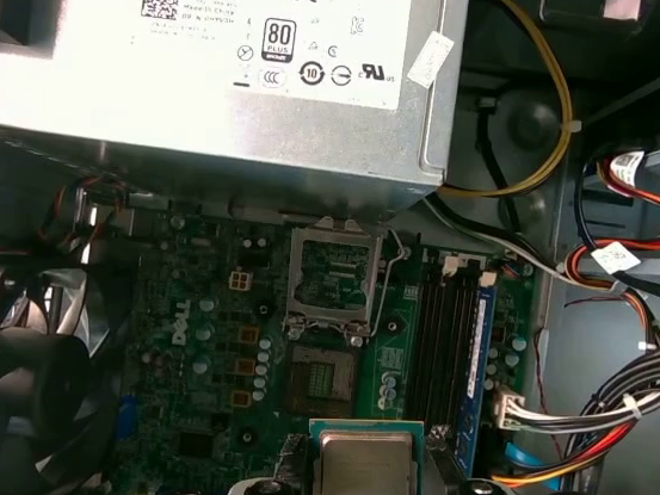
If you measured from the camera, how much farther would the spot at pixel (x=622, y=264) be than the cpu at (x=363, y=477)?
It's 5.7 cm farther away.
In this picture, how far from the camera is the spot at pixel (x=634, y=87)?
I'd say 26.0 cm.
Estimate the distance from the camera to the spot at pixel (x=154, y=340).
27.3 cm, roughly.
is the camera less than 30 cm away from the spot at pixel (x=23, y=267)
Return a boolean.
True
